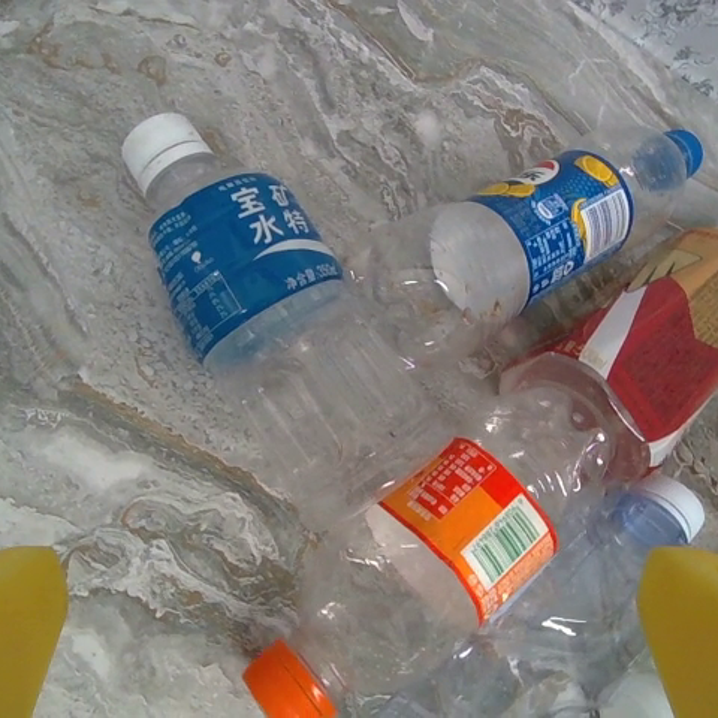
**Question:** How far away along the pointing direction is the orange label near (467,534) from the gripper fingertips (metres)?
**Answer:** 0.085 metres or so.

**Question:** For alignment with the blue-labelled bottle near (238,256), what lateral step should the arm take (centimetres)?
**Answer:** 3.6 centimetres left or so.

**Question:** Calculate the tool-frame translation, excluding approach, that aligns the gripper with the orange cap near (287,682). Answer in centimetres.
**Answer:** The alignment correction needed for the orange cap near (287,682) in the end effector's frame is 1.9 centimetres left and 9.9 centimetres down.

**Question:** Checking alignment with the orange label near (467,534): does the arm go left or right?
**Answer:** Should be right.

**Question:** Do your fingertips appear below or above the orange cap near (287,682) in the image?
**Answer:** In the image, the fingertips are above the orange cap near (287,682).

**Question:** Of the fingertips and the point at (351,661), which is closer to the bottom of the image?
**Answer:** The point at (351,661) is closer to the bottom edge than the fingertips.

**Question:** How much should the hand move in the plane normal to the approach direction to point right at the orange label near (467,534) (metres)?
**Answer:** It's 0.040 metres right and 0.067 metres down in the gripper's frame.

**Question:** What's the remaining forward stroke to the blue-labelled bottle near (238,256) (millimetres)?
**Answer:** Roughly 117 millimetres.

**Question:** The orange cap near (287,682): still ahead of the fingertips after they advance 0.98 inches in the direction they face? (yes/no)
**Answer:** yes

